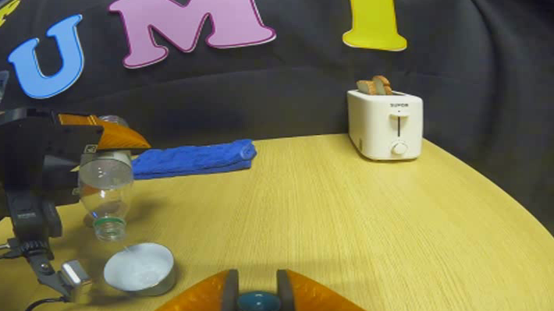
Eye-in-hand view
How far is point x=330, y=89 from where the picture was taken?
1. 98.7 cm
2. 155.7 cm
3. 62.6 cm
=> 3.
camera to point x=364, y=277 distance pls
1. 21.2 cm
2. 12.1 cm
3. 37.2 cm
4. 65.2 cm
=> 1.
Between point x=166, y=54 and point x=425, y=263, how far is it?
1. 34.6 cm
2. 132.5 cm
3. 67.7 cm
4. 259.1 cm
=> 3.
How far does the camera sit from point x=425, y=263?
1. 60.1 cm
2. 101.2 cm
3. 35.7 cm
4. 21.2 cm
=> 4.
